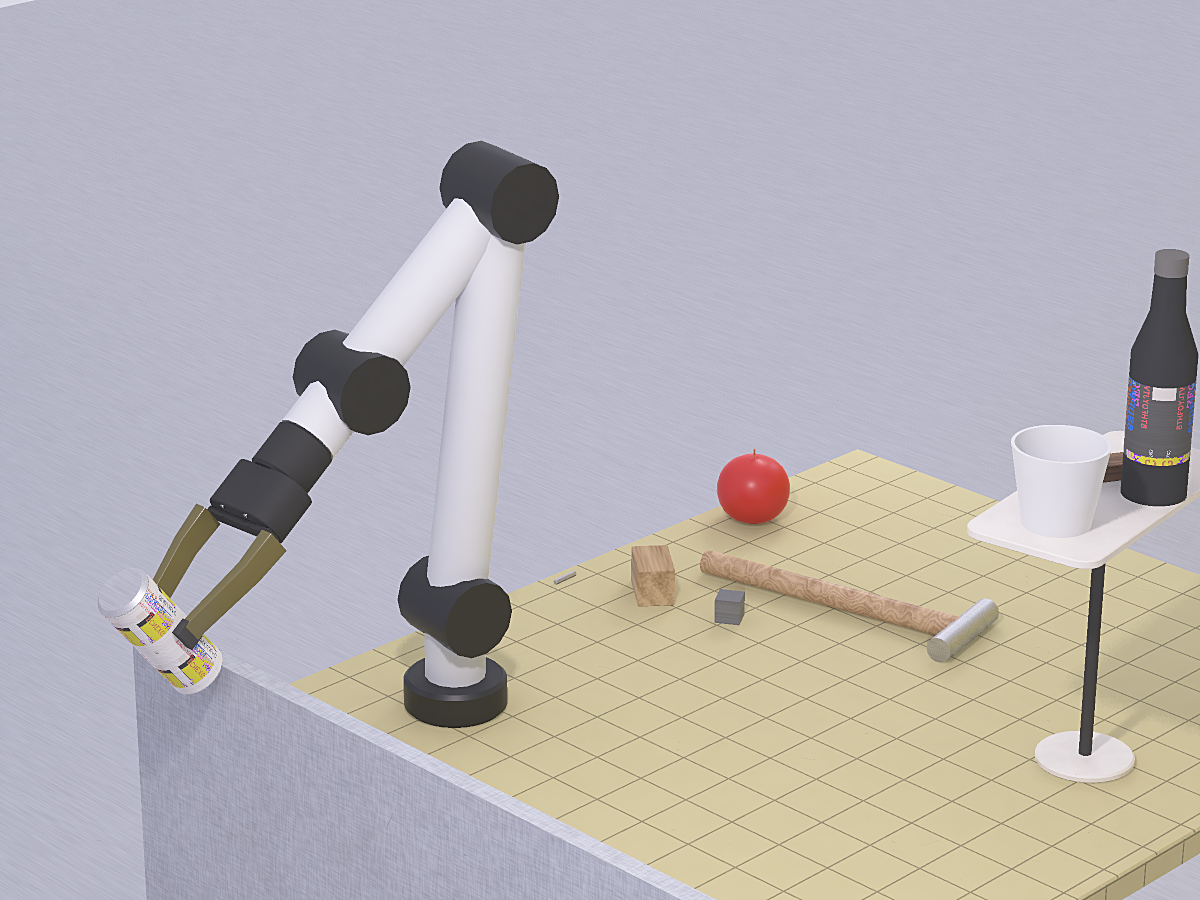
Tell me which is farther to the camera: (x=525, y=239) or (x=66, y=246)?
(x=66, y=246)

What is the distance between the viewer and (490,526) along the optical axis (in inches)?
122.96

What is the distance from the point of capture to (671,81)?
754.2 centimetres

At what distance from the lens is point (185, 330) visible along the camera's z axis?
6043mm

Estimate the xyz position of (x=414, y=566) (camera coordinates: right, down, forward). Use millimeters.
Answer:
(-179, 112, 3167)

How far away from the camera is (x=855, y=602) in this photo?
11.103 ft

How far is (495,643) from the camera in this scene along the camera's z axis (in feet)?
10.346

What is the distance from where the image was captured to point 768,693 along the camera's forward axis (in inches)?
127.29

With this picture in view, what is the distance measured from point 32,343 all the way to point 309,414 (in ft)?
10.060

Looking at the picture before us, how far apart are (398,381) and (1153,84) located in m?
4.803

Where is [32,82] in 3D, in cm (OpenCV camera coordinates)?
(-129.5, -83.9, 750.1)

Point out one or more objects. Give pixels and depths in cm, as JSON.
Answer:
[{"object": "block", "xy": [729, 607], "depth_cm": 336.8}, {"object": "bottle", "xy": [1161, 392], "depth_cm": 293.2}]

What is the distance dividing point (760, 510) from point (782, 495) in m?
0.030

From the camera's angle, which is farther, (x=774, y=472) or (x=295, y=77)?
(x=295, y=77)

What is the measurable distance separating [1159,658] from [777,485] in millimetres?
486

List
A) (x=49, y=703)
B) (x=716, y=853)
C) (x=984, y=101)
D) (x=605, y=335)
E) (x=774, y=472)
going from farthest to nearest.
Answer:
(x=984, y=101), (x=605, y=335), (x=49, y=703), (x=774, y=472), (x=716, y=853)

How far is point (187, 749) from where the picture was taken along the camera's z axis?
3.080 meters

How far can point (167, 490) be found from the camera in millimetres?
5367
